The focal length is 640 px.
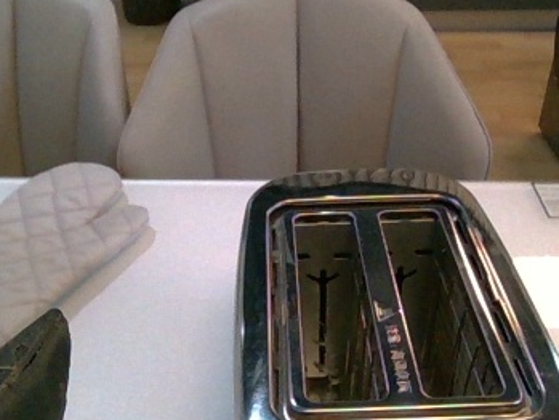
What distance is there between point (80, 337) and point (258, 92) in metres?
0.469

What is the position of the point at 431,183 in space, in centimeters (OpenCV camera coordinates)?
(10.1, -1.8, 42.4)

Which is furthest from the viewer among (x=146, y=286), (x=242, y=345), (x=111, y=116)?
(x=111, y=116)

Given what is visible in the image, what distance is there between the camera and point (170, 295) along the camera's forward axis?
2.035ft

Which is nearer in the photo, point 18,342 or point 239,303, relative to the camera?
point 18,342

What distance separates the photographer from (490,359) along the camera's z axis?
31.1cm

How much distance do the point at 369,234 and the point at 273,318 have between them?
0.298 feet

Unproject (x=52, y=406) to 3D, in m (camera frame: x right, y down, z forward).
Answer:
(-0.033, 0.028, 0.092)

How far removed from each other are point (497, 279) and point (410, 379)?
0.092m

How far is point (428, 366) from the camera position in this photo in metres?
0.434

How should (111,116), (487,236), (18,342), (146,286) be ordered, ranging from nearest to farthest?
(18,342) < (487,236) < (146,286) < (111,116)

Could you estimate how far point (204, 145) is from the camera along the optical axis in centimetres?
90.4

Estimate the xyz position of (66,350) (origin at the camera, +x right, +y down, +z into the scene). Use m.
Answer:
(-0.033, 0.022, 0.100)

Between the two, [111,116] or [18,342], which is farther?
[111,116]

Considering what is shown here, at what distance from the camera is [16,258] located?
24.39 inches

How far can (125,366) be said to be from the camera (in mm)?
548

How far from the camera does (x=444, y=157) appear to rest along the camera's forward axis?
859 millimetres

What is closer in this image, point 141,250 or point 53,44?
point 141,250

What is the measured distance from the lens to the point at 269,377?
11.69 inches

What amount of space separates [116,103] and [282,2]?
277 millimetres

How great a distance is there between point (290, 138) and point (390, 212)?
21.76 inches

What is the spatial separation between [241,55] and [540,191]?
0.438 meters

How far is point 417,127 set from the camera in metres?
0.884
